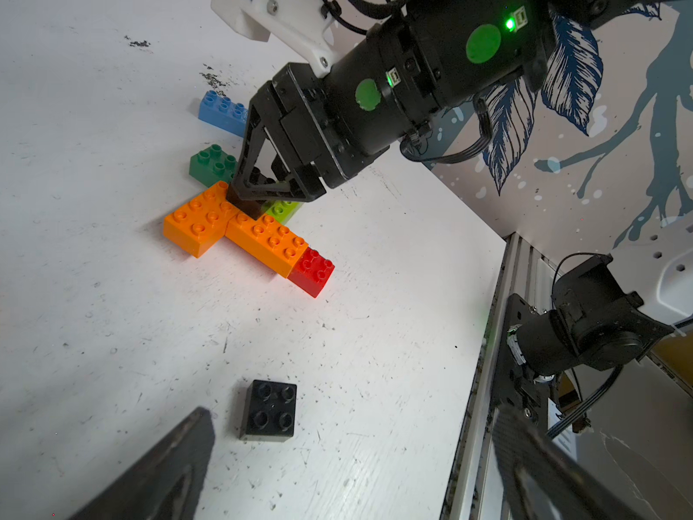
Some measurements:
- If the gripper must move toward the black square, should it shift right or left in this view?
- Left
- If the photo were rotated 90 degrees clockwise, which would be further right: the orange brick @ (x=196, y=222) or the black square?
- The orange brick
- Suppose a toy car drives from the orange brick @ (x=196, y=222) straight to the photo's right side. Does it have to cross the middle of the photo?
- Yes
